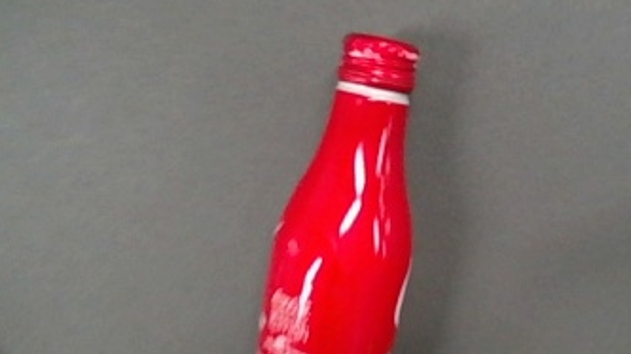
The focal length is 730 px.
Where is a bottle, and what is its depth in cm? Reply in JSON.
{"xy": [332, 317], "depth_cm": 23.2}
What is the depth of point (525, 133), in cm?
27.9
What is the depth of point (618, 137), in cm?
27.8
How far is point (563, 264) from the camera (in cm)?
28.6
